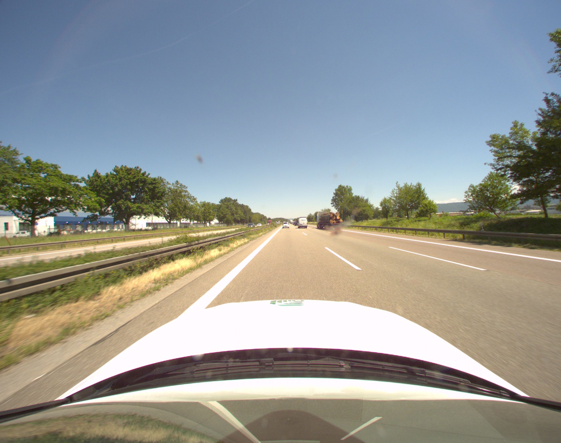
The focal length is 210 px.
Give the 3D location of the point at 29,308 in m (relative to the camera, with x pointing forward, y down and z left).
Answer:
(3.11, 1.30, 3.78)

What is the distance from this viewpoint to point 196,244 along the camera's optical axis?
9.72 meters

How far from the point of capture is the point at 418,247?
473 inches

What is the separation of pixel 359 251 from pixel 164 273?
8.49m

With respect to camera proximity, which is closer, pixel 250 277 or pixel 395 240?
pixel 250 277

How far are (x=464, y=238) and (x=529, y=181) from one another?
584 cm

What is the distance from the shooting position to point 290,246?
42.7ft

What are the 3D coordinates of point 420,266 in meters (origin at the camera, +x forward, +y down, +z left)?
(6.90, 1.51, -4.46)

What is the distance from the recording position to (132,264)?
5.56m

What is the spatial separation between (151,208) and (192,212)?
22.2 m

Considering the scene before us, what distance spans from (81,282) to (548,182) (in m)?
23.5

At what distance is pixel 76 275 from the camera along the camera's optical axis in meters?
4.10

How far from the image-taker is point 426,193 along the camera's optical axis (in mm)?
33341

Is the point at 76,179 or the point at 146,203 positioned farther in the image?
the point at 146,203

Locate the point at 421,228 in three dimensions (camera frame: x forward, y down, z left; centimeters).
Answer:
(2530, 99, -1649)

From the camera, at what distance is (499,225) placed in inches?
670

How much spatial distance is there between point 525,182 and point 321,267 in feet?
63.0

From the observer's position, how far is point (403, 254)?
9.34 metres

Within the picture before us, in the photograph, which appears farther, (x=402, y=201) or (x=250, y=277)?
(x=402, y=201)

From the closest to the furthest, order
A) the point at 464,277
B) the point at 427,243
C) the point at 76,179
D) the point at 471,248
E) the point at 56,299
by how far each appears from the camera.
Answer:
the point at 56,299, the point at 464,277, the point at 471,248, the point at 427,243, the point at 76,179

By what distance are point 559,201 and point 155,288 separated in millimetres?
23923

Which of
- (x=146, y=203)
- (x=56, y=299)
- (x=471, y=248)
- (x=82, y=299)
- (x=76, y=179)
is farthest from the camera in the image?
(x=146, y=203)

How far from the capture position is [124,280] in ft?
16.7
